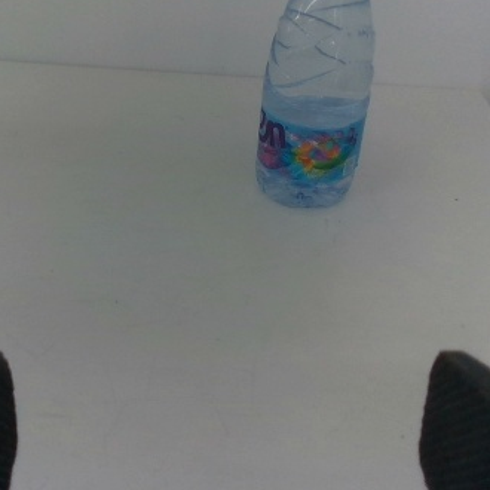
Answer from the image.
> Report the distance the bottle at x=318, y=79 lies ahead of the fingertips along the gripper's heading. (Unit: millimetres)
293 mm
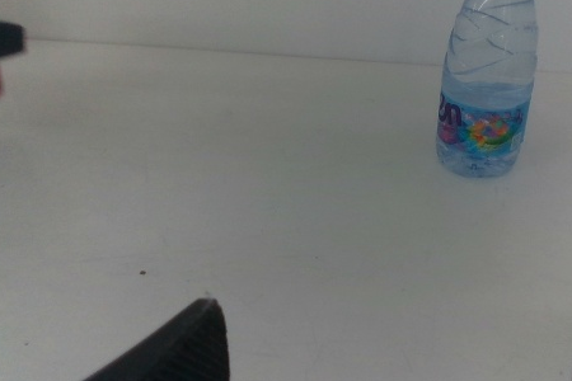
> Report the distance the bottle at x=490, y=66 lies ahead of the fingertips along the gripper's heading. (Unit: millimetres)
293 mm
